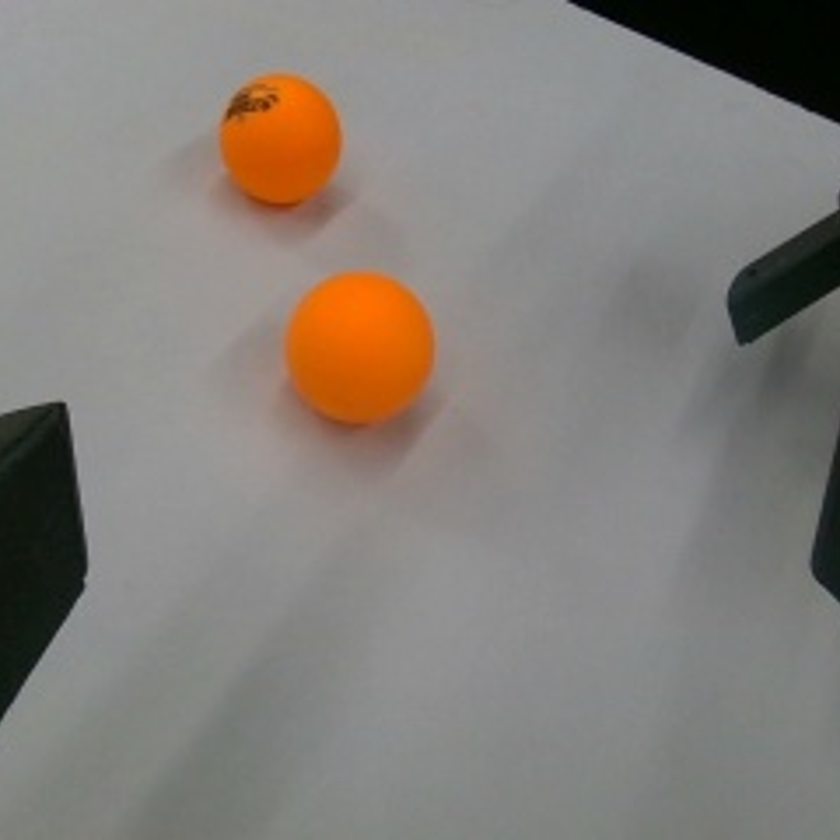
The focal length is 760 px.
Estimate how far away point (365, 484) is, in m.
0.205
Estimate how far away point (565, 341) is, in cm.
25.1
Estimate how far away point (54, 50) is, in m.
0.285
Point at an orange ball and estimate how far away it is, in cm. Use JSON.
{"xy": [358, 334], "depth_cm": 19.1}
